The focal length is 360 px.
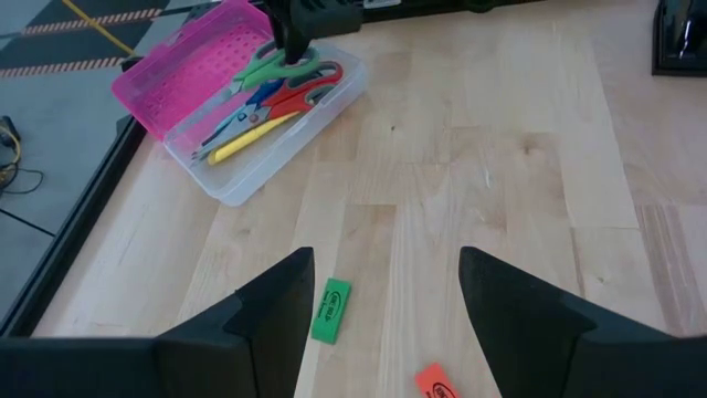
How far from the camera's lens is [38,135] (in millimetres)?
2127

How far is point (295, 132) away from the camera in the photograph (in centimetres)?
36.0

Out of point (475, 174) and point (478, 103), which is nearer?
point (475, 174)

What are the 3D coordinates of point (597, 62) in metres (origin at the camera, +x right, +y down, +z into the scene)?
(0.242, -0.141, 0.356)

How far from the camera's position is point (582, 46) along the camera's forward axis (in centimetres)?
37.0

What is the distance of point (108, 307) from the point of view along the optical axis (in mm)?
344

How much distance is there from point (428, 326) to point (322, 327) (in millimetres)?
82

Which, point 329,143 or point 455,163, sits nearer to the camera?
point 455,163

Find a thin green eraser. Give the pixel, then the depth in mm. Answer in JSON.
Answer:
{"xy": [329, 310], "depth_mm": 285}

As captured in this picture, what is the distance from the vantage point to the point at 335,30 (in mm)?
297

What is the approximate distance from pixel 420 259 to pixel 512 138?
0.480 ft

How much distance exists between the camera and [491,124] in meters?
0.348

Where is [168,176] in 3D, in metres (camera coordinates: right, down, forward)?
(-0.222, -0.031, 0.420)

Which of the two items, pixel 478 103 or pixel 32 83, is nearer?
pixel 478 103

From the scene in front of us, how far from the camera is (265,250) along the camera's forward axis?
336mm

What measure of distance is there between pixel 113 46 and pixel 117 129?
8.694 ft

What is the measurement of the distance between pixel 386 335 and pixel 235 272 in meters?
0.152

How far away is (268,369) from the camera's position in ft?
0.225

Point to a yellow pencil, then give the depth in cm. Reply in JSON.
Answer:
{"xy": [253, 135], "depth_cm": 40.0}
